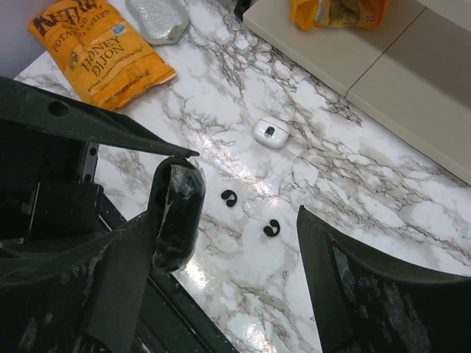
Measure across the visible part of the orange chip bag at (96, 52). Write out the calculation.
Actual size: about 15.1 cm
Edge pixels: (66, 76), (131, 27)
Size in pixels = sqrt((131 - 66)^2 + (76 - 27)^2) = 81 px
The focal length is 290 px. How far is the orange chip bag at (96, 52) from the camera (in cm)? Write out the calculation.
Distance from the camera = focal length * actual size / size in pixels = 290 * 15.1 / 81 = 54.1 cm
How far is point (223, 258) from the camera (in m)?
0.44
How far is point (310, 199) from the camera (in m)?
0.45
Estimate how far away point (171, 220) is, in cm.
16.3
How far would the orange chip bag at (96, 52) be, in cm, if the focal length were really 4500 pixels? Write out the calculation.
Distance from the camera = focal length * actual size / size in pixels = 4500 * 15.1 / 81 = 838.9 cm
